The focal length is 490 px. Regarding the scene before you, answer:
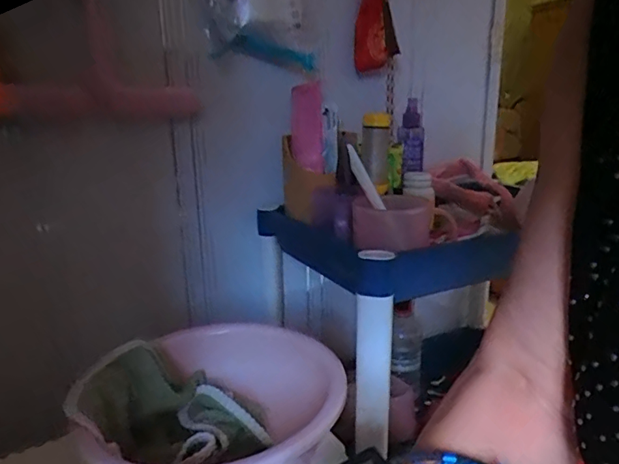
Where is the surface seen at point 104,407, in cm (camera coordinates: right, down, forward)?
(-17.4, 14.9, 41.4)

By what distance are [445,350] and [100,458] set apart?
0.719 meters

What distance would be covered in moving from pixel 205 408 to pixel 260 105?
0.466 m

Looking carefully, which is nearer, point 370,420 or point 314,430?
point 314,430

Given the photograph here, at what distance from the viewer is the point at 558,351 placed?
28.3cm

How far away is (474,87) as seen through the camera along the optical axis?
2.934 feet

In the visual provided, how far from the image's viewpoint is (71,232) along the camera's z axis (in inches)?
26.28

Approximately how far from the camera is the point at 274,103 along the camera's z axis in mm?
774

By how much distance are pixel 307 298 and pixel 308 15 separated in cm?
43.1

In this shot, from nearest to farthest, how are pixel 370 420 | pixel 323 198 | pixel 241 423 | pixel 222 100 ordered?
pixel 241 423 < pixel 370 420 < pixel 323 198 < pixel 222 100

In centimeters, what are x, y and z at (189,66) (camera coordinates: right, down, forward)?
(-17.3, -23.8, 70.6)

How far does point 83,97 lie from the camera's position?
67.2 cm

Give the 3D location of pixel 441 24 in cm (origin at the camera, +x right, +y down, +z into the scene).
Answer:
(22.3, -35.1, 82.7)

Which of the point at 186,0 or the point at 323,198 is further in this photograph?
the point at 186,0

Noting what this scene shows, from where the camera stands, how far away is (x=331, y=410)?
1.245ft

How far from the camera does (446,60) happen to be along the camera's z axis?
0.846 meters

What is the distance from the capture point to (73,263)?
0.715 meters

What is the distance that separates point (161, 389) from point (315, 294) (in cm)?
39.8

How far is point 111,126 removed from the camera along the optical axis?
1.813ft

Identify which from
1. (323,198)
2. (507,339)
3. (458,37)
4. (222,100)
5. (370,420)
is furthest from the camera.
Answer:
(458,37)

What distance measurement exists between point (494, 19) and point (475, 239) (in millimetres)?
521

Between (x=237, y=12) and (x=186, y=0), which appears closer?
(x=237, y=12)

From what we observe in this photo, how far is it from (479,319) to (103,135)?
81.4 cm
